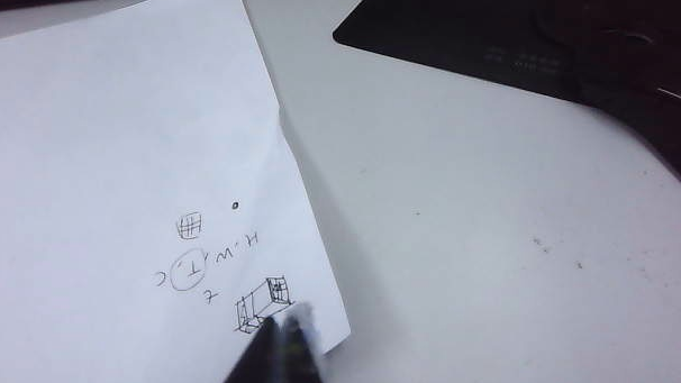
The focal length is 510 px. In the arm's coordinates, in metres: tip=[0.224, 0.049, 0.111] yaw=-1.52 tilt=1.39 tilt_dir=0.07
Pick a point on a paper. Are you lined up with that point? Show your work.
Paper: at (135, 195)
Where the gripper would land if it went straight down: below the picture
Gap right in the picture ≈ -0.099 m
Gap up in the picture ≈ 0.114 m
Picture right, in the arm's axes = (cos(yaw), sin(yaw)) = (cos(-1.52), sin(-1.52)) = (0.051, -0.999)
Picture up, in the arm's axes = (-sin(yaw), cos(yaw)) = (0.999, 0.051)
Move = gap right * picture right + gap up * picture up = -0.099 * (0.051, -0.999) + 0.114 * (0.999, 0.051) = (0.109, 0.105) m
Goal = tip + move = (0.224, 0.049) + (0.109, 0.105) = (0.333, 0.154) m
Length of the move = sqrt(0.109^2 + 0.105^2) = 0.151 m
Lined up (within 0.02 m)? 0.151 >= 0.02, so no
